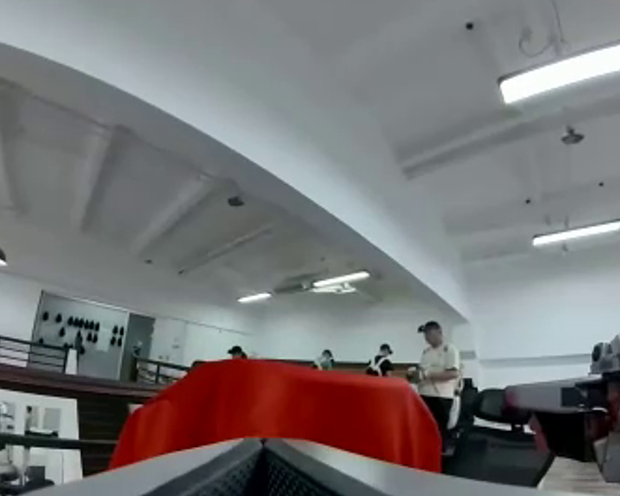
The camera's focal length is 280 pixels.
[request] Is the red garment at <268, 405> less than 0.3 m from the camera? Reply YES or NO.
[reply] YES
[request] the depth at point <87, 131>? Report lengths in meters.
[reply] 2.98 m
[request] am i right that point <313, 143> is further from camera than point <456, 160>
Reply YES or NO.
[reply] NO
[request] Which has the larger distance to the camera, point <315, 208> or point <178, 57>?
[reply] point <315, 208>
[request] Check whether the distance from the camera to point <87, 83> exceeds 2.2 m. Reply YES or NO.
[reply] NO
